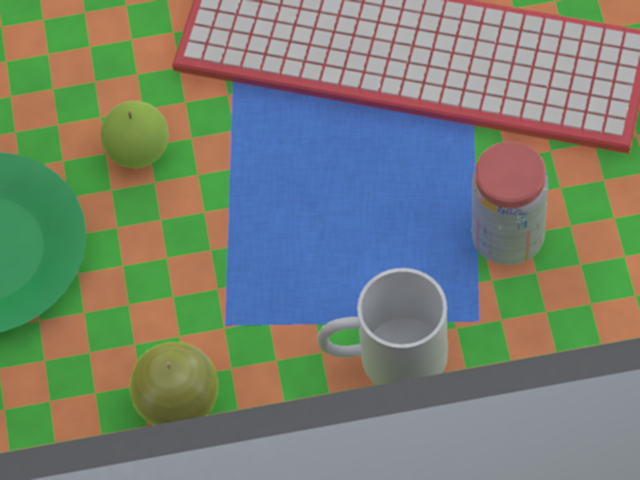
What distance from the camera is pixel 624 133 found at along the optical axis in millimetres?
2098

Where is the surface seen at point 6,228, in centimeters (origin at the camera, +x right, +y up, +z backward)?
(-28.5, 1.0, -209.5)

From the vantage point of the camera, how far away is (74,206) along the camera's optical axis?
208.7 centimetres

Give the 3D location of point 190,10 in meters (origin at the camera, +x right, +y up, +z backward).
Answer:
(-0.123, 0.218, -2.191)

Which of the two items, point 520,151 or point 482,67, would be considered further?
point 482,67

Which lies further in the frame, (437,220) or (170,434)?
(437,220)

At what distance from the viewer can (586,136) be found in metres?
2.10

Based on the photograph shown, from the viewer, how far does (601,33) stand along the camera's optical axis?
7.048 ft

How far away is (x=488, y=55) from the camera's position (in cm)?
214.3

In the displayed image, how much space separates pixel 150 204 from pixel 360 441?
2.568 feet

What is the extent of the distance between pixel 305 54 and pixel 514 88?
0.20m

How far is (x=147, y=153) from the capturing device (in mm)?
2087

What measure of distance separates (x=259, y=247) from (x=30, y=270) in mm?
207

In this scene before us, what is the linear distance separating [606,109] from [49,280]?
0.53m

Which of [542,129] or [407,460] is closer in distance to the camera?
[407,460]

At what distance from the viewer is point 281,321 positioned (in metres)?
2.04

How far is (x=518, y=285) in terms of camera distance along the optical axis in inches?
80.48
